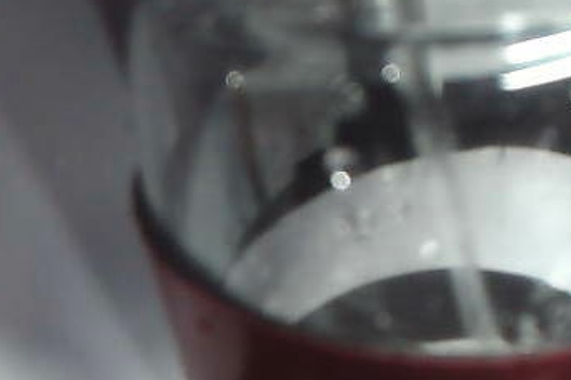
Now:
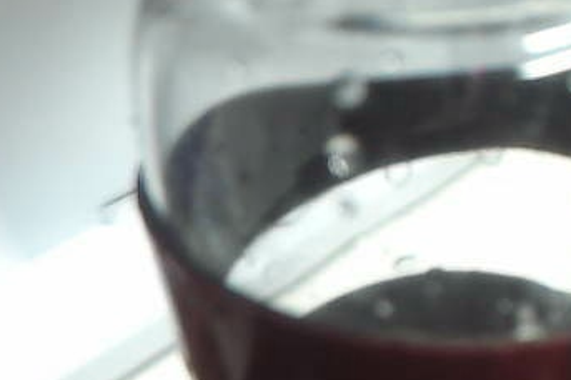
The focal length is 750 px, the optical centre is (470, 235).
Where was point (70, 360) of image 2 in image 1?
out of view
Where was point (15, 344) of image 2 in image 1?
out of view
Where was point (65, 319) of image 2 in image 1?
out of view
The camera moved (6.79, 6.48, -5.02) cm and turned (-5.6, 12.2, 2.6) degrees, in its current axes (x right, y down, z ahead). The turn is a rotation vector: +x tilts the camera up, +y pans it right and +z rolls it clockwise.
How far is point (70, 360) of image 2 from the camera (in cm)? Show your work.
Match in image 1: out of view, so can't triangulate
Depth ≈ 22.1 cm
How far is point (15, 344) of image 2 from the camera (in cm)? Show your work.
Match in image 1: out of view, so can't triangulate
Depth ≈ 22.2 cm
